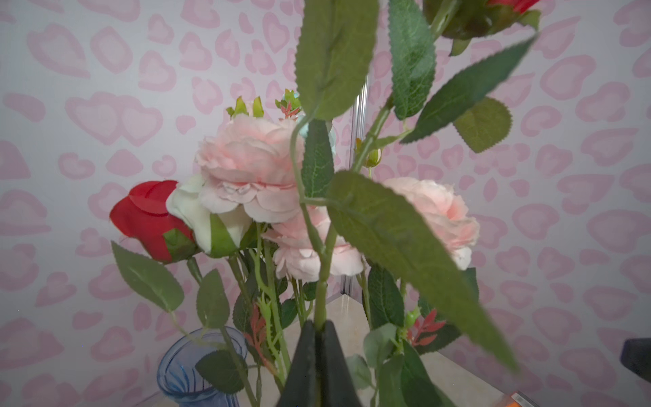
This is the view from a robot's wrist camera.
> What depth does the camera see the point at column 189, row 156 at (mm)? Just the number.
456
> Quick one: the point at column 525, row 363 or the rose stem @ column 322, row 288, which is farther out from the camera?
point at column 525, row 363
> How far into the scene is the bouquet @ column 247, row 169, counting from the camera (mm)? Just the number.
120
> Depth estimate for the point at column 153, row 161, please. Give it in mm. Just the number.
418
